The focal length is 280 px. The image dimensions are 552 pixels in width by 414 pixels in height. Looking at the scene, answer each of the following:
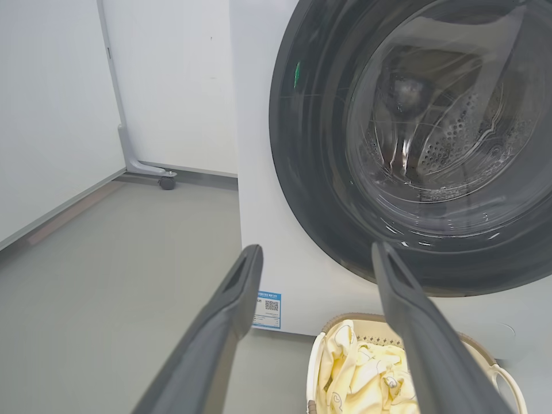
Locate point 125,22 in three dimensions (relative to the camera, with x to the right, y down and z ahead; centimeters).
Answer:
(-41.2, -50.5, 79.6)

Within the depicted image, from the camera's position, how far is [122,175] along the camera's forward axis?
1032mm

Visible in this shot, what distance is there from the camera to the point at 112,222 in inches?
33.87

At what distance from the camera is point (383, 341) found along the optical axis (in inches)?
16.68

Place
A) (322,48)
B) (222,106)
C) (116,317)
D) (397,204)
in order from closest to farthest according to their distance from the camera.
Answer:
(322,48), (397,204), (116,317), (222,106)

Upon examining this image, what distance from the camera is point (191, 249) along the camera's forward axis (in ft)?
2.55

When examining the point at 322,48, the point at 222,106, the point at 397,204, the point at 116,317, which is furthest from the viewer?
the point at 222,106

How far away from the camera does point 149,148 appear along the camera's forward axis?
3.268 ft

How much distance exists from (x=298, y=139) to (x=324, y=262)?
192 millimetres

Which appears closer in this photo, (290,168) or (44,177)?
(290,168)

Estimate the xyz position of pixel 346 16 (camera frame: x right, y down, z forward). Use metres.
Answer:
(0.061, -0.168, 0.237)

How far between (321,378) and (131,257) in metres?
0.58

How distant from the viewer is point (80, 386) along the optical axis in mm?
496

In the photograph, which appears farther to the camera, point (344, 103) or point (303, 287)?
point (303, 287)

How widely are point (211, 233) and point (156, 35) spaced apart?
56.7 centimetres

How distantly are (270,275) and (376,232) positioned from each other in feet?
0.60

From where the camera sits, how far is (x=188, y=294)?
65.3 centimetres

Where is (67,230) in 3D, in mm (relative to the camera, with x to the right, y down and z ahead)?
(-559, 62, 824)

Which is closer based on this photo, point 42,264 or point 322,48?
point 322,48

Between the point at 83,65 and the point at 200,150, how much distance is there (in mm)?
373

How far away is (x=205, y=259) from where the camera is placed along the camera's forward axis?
74.2 centimetres

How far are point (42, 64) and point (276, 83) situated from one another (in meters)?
0.73

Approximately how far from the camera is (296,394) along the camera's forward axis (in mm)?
459
